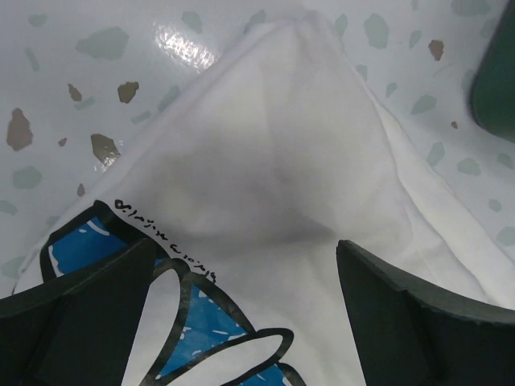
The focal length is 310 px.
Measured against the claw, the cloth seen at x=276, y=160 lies right.
